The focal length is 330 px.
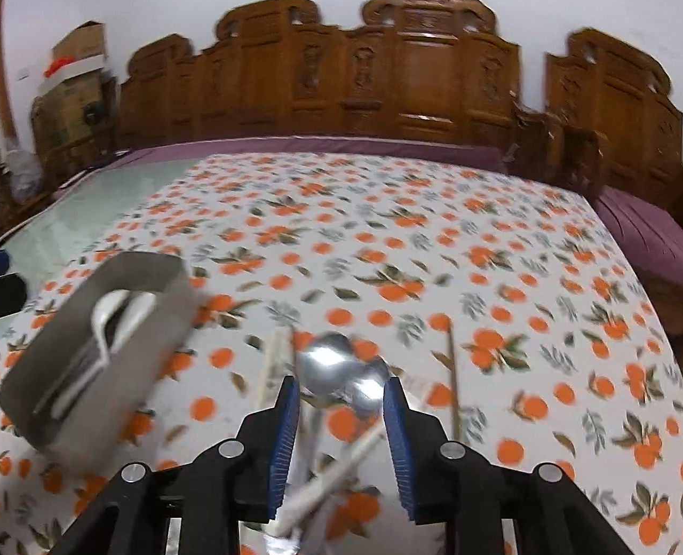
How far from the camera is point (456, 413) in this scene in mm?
202

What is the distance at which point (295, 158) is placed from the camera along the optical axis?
64.3 cm

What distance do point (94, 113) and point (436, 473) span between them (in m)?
2.069

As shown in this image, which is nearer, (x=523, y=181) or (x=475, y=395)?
(x=475, y=395)

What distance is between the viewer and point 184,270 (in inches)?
10.21

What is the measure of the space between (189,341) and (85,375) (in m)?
0.113

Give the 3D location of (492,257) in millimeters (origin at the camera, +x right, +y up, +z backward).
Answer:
(172, 25, -349)

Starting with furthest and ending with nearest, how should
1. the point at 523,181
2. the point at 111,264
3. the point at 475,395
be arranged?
the point at 523,181 → the point at 111,264 → the point at 475,395

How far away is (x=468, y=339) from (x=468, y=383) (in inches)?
1.80

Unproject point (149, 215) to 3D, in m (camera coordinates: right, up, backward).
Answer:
(-0.325, 0.112, -0.484)

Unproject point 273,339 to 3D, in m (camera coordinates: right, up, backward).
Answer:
(-0.056, -0.050, -0.264)

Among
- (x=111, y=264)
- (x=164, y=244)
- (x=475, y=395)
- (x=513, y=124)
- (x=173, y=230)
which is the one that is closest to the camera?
(x=475, y=395)

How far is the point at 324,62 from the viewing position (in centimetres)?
112.7

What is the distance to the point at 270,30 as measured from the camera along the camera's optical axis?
111.3cm

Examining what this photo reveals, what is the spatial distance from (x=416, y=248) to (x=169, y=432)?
30.3 cm

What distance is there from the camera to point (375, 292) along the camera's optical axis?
1.004ft

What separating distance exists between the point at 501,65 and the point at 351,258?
3.700ft

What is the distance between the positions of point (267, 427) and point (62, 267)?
1.745 ft

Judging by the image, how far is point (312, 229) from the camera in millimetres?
403

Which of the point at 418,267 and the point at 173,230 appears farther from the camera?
the point at 173,230

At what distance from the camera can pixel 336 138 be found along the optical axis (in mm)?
1172

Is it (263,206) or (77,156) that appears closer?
(263,206)

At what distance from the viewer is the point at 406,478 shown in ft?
0.234
